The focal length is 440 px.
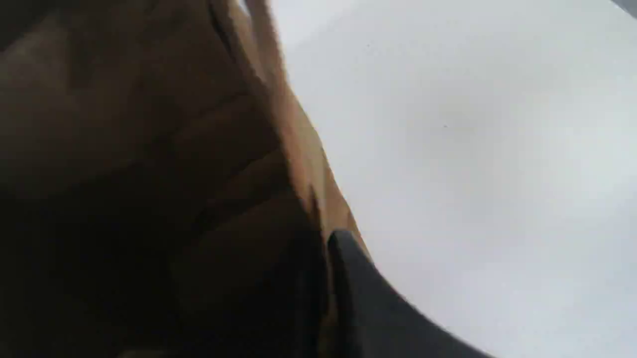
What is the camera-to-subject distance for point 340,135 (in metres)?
0.38

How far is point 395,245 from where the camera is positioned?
33.2 centimetres

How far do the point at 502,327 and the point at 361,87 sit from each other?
21.9cm

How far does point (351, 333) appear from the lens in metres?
0.07

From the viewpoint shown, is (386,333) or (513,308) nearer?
(386,333)

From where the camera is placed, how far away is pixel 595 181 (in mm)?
318

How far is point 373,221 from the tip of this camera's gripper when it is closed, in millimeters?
226

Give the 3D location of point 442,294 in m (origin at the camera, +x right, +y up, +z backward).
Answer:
(0.086, -0.088, -0.311)

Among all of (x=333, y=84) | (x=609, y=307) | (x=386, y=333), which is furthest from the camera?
(x=333, y=84)

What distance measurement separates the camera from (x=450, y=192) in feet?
1.11

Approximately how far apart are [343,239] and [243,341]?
0.05 m

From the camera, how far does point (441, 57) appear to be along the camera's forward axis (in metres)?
0.39

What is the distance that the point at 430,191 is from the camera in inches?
13.47

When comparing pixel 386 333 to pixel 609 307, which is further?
pixel 609 307

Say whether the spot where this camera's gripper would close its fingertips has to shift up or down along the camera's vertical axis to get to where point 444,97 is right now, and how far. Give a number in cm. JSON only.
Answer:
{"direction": "up", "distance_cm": 8.6}

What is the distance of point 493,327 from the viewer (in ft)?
0.97

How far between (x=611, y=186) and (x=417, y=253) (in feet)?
0.47

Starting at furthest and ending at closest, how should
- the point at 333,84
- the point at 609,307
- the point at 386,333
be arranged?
the point at 333,84, the point at 609,307, the point at 386,333

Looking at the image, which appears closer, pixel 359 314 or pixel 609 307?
pixel 359 314

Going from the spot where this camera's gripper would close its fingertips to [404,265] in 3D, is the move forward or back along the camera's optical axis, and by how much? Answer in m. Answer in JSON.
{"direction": "forward", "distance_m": 0.203}

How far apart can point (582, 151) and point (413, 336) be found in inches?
12.60

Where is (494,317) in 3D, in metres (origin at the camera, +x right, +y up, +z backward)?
(0.117, -0.100, -0.298)

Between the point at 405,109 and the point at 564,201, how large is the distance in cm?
13.8

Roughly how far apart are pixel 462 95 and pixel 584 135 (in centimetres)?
9.4

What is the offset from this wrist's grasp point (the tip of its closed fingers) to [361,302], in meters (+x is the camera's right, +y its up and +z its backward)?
(0.005, 0.003, 0.042)

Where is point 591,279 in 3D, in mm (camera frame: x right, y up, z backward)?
(179, -73, -293)

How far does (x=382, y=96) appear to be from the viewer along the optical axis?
385 millimetres
